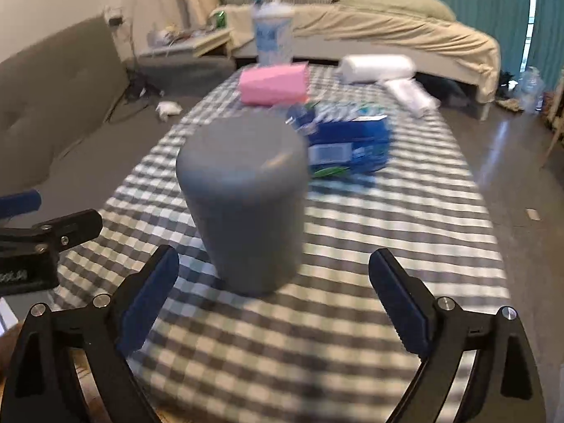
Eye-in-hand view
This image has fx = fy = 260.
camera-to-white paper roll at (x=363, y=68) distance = 41.2 centimetres
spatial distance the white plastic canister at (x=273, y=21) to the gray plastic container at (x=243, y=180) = 39.9 centimetres
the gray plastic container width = 5.7 centimetres
